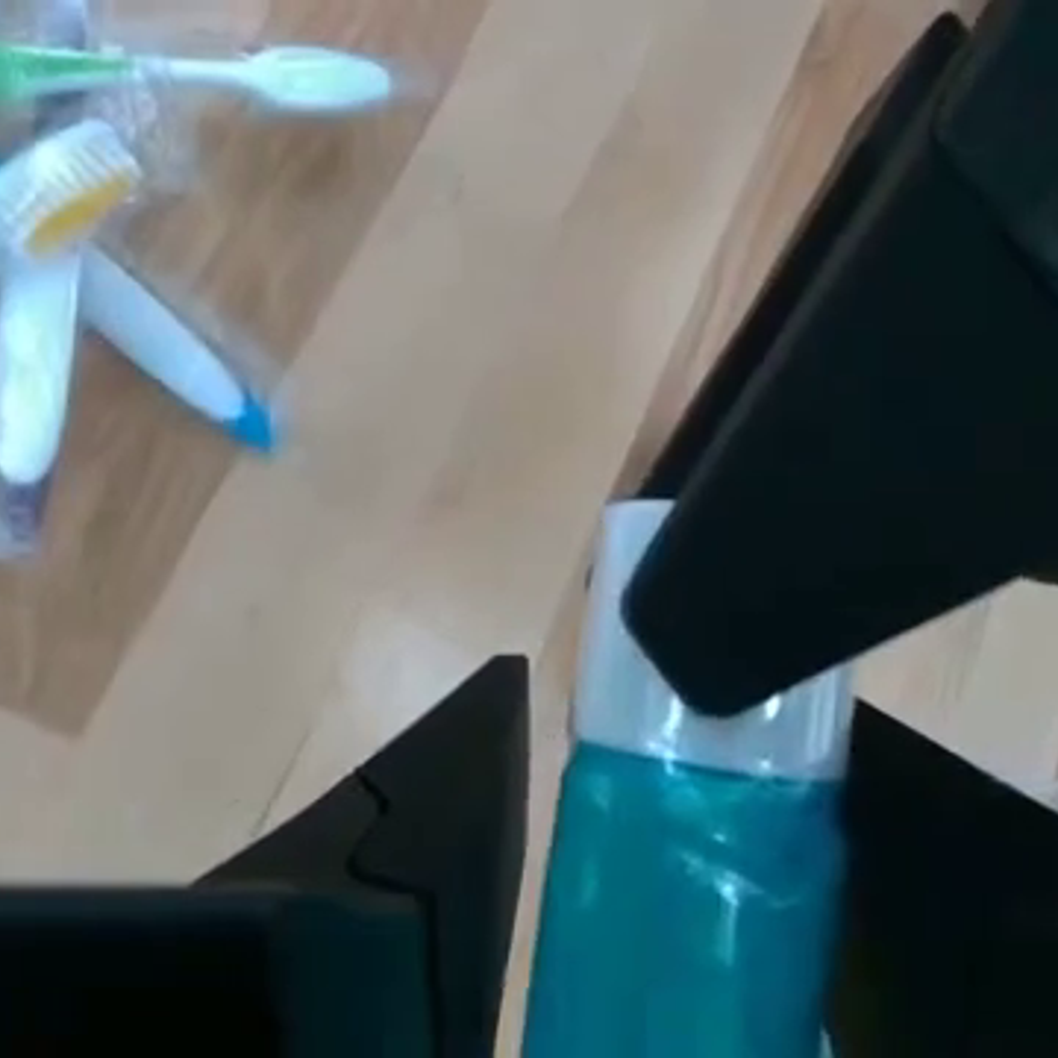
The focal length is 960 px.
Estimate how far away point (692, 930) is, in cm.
7.5
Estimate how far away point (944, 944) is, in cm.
6.4
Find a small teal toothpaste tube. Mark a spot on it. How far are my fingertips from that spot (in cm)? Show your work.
Where the fingertips would meet: pixel (644, 694), depth ~ 10.9 cm
Small teal toothpaste tube: pixel (700, 850), depth ~ 7.4 cm
Ahead = object depth - fingertip depth = 7.4 - 10.9 = -3.5 cm
Right of the fingertips ~ 0.1 cm
Down from the fingertips ~ 0.6 cm
Total distance = sqrt(ahead**2 + right**2 + down**2) = sqrt((-3.5)**2 + 0.1**2 + 0.6**2) = 3.6 cm
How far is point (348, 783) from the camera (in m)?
0.07
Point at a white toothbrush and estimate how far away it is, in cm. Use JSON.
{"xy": [66, 180], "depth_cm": 18.1}
